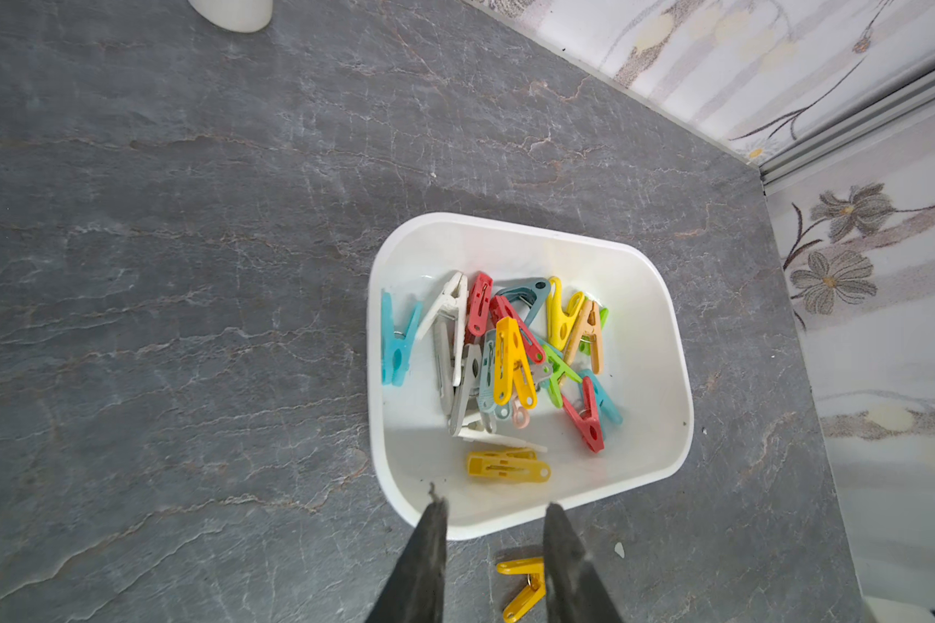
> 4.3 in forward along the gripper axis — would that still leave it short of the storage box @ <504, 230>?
yes
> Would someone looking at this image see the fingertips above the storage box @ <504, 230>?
no
